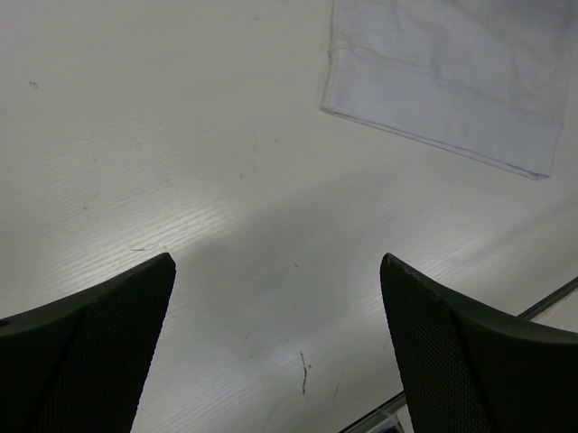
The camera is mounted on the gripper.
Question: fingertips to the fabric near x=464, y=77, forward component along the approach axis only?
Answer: 309 mm.

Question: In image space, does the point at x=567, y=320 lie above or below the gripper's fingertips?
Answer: Below.

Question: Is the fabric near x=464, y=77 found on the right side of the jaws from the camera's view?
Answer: Yes.

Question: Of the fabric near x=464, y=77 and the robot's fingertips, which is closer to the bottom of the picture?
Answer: The robot's fingertips.

